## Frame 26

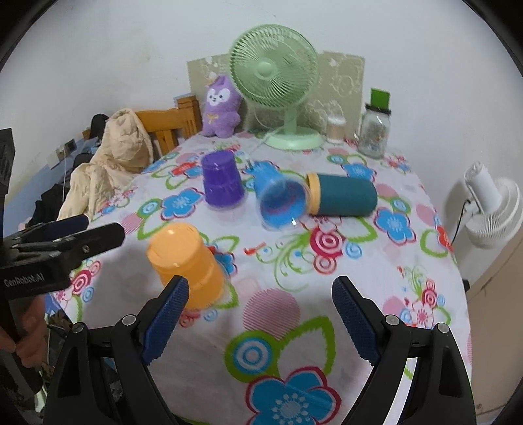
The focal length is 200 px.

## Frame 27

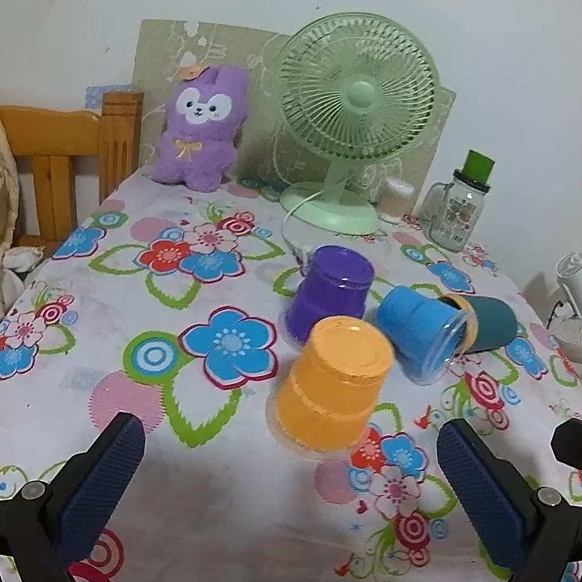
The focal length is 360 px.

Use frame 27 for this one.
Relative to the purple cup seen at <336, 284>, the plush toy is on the left in the image.
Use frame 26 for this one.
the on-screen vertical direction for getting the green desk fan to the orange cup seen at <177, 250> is down
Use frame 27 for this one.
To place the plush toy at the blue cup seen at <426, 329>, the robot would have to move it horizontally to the right in the image.
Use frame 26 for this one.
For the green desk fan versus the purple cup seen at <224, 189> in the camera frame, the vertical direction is up.
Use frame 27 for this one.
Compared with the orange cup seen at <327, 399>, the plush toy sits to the left in the photo.
